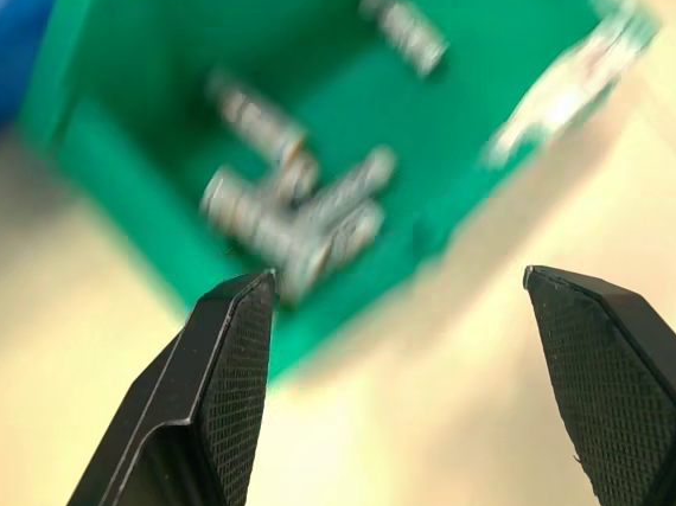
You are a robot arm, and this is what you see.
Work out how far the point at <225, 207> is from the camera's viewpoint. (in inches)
About 7.2 in

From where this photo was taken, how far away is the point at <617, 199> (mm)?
About 249 mm

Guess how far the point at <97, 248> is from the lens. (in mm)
About 171 mm

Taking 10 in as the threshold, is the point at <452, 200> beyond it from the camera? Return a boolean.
False

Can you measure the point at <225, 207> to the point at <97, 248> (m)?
About 0.049 m

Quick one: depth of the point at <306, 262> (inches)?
About 7.1 in

